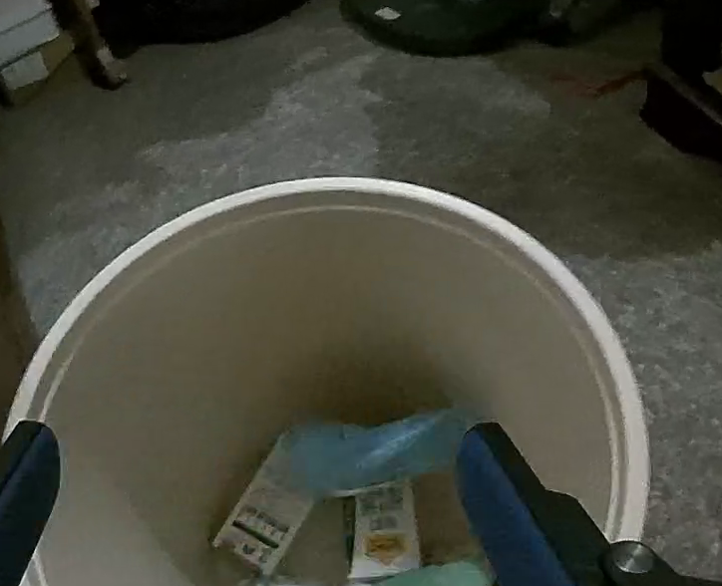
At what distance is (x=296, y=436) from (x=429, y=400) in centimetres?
10.0

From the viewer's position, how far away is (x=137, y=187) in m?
0.836

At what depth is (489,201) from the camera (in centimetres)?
77.9

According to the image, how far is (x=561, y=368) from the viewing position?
0.274 metres

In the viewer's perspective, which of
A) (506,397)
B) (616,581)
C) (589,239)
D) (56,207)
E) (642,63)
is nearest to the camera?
(616,581)

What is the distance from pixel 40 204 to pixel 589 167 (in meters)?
0.804

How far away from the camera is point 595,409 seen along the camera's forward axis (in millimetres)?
247

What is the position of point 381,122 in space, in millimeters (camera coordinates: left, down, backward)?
(-34, -249, -880)

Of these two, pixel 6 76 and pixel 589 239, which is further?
pixel 6 76

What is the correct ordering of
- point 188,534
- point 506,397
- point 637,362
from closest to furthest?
point 506,397 → point 188,534 → point 637,362

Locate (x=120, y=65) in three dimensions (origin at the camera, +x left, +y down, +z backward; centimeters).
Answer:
(41.9, -40.9, -98.1)

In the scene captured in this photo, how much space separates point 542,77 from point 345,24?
0.370 meters

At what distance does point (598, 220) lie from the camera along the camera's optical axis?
0.747 m

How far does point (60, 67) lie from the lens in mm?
1011

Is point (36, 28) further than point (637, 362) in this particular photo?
Yes

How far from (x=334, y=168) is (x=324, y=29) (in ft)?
1.188

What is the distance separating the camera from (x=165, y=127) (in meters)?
0.913

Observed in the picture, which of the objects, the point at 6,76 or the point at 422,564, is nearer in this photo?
the point at 422,564

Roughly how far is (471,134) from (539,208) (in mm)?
163

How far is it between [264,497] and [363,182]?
25.7 cm

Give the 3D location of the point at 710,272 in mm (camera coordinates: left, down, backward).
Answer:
(-447, -20, -688)

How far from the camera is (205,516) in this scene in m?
0.412

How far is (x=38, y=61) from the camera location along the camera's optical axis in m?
0.954
